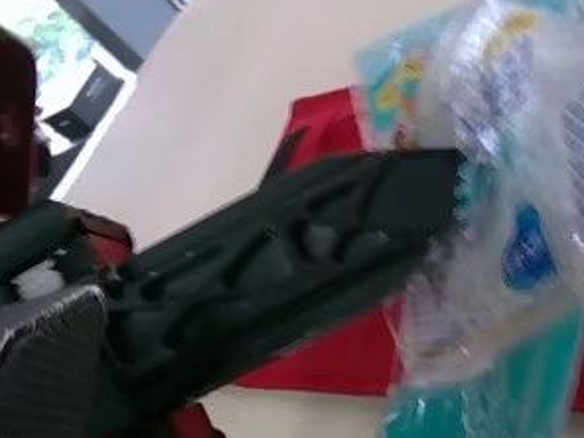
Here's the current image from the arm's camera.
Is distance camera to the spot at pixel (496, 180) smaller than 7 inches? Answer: yes
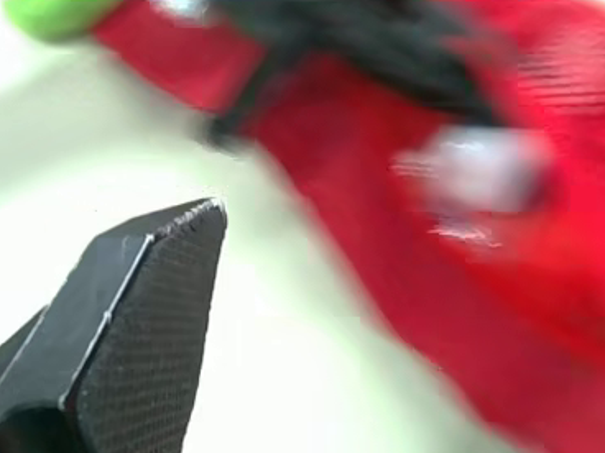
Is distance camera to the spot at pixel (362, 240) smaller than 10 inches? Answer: yes
